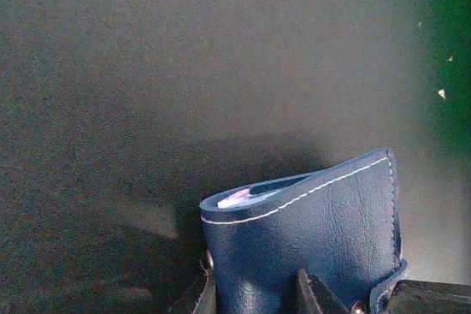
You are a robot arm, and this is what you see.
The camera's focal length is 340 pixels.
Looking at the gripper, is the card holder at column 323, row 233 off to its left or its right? Right
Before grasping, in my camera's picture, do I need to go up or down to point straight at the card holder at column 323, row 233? Up
